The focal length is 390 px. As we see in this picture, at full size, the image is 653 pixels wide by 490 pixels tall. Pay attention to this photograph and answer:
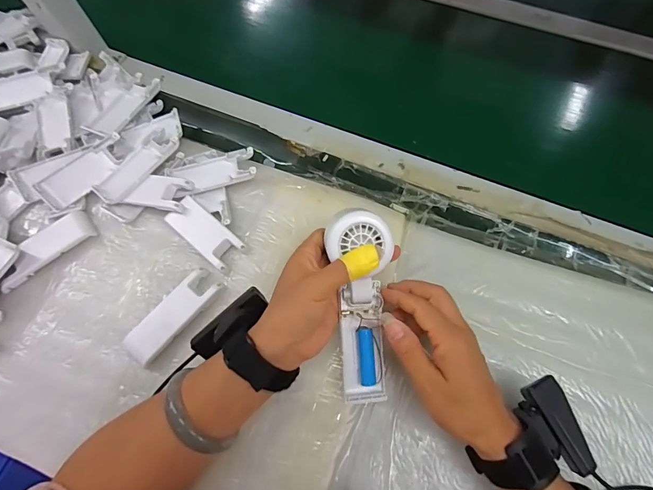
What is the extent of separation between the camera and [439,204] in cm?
45.5

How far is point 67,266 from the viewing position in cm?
44.9

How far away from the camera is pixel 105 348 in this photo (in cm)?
41.1

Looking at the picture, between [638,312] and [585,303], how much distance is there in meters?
0.05

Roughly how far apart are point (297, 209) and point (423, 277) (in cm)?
16.2

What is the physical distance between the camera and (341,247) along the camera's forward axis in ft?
1.07

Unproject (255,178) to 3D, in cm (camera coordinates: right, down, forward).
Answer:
(-8.3, -8.1, 47.0)

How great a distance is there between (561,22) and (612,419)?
21.62 inches

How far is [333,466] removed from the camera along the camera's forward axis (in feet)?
1.17

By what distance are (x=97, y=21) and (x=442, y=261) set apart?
1.27m

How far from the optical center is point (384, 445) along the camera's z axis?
36.1 centimetres

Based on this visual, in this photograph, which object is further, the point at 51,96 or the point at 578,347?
the point at 51,96

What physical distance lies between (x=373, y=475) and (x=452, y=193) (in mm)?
306

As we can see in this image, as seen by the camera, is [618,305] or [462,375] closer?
[462,375]

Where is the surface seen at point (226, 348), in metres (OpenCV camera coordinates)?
(-0.077, 0.080, 0.318)

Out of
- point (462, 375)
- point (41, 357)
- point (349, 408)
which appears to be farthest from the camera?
point (41, 357)

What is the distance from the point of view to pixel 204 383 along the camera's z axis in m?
0.32

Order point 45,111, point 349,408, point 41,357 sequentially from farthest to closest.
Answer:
point 45,111 → point 41,357 → point 349,408

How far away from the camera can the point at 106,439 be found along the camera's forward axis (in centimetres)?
32.4

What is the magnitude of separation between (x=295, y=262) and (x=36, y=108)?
418mm

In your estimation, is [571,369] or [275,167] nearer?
[571,369]

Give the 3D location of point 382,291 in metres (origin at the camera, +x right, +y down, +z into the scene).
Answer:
(0.053, 0.042, 0.361)

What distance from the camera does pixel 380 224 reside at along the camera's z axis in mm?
328
